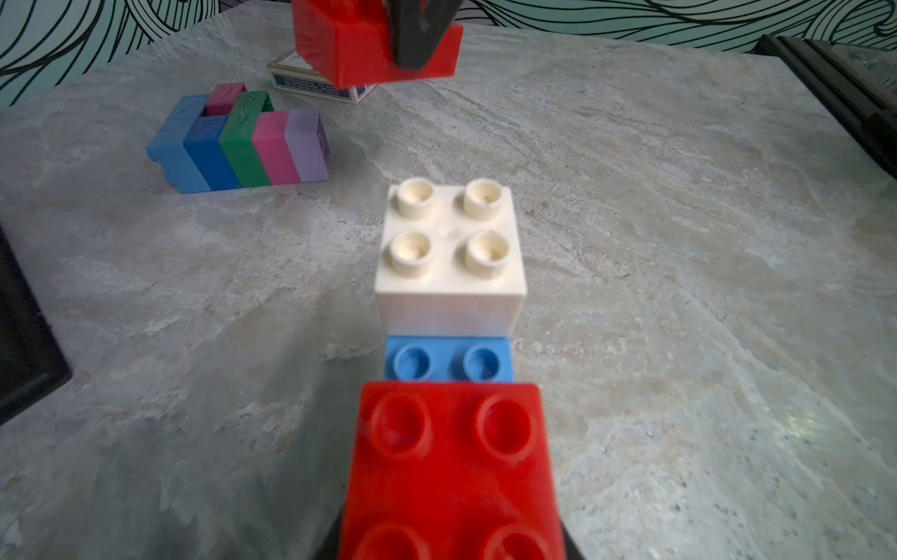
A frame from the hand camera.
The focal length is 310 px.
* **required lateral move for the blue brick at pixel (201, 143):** left
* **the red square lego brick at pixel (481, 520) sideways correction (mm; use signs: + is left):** -6
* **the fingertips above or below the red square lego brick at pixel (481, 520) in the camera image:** above
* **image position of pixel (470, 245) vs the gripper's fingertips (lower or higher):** higher
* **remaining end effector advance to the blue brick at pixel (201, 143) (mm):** 144
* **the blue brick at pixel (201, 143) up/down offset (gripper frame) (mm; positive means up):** 74
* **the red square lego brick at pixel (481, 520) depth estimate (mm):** 47
